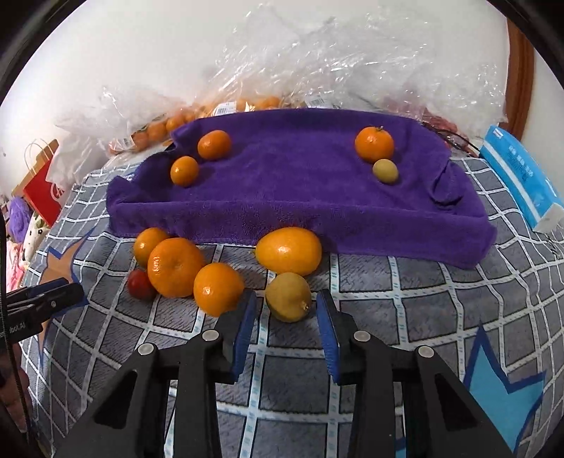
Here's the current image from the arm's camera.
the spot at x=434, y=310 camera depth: 11.1 cm
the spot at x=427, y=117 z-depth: 25.5 cm
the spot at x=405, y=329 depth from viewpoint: 10.9 cm
